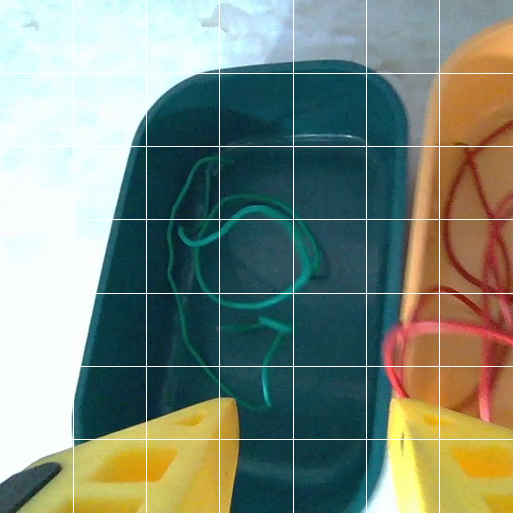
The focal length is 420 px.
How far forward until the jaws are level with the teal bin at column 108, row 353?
11.7 cm
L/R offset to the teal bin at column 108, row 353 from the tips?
left 11.2 cm
